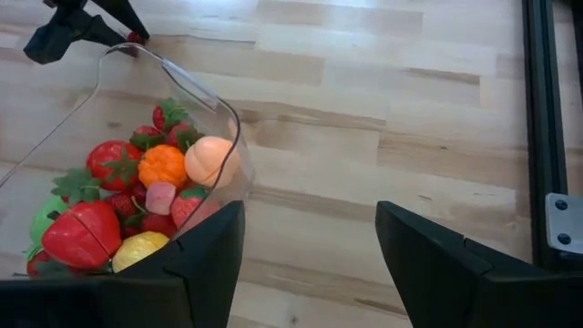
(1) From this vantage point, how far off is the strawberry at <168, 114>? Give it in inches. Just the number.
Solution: 13.1
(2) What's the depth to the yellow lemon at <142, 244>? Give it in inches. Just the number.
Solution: 10.5
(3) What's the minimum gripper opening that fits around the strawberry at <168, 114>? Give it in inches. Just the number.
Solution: 1.4
